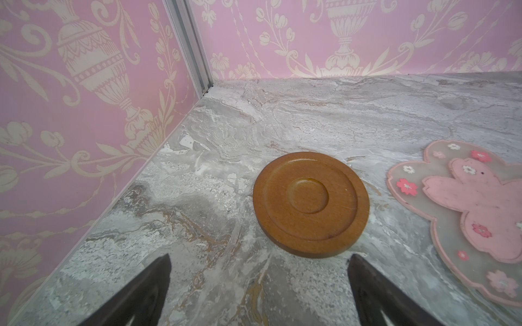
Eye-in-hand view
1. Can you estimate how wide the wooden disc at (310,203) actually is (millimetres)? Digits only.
107
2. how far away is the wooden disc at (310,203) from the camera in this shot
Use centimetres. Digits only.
18.2
